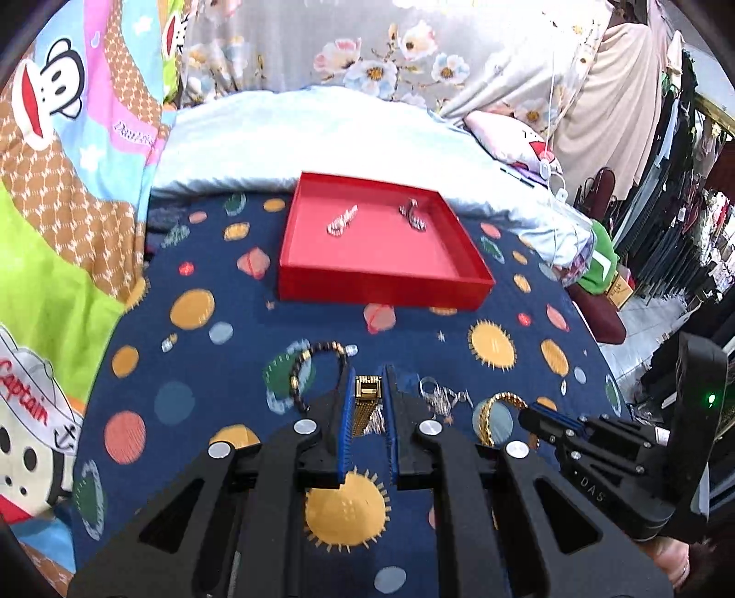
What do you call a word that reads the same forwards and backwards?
a palindrome
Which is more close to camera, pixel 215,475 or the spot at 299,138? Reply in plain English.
Pixel 215,475, by the look of it.
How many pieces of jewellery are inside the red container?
There are two pieces of jewellery inside it.
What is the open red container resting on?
a dark blue patterned bedsheet
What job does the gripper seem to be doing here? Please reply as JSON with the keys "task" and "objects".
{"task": "sorting jewellery into a box", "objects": ["jewellery", "red box"]}
